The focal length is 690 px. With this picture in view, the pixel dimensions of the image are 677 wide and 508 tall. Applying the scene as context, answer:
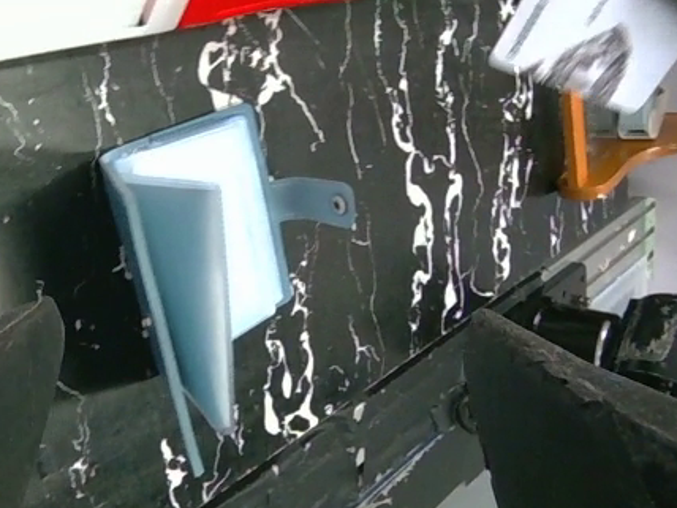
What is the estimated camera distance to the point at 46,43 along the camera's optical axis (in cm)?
21.0

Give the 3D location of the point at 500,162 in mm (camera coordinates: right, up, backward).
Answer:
(119, 69, -522)

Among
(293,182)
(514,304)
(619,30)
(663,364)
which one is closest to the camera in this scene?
(619,30)

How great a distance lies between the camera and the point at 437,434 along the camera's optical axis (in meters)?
0.502

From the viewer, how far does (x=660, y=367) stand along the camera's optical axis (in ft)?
1.614

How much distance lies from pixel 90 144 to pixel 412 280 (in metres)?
0.246

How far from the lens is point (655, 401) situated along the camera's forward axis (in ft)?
0.316

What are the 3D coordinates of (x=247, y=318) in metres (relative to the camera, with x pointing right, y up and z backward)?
(-0.044, -0.031, -0.324)

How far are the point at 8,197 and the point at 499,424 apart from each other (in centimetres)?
19.1

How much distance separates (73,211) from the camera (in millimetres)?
259

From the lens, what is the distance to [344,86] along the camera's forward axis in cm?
37.3

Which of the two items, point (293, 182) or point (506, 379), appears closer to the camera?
point (506, 379)

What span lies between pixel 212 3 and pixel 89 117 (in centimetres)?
6.5

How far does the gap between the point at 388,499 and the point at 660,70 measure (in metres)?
0.332

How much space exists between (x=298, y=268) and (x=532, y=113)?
0.281m

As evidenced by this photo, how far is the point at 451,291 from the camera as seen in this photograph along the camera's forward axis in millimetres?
491

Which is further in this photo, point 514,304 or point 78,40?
point 514,304

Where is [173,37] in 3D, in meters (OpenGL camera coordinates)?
(-0.071, 0.093, -0.284)

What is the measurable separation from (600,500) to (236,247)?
9.38 inches

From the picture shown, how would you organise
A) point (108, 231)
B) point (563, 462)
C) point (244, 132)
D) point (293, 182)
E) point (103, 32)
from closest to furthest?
point (563, 462) → point (103, 32) → point (108, 231) → point (244, 132) → point (293, 182)

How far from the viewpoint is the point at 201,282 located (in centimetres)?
22.2

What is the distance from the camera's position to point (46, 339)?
137 mm
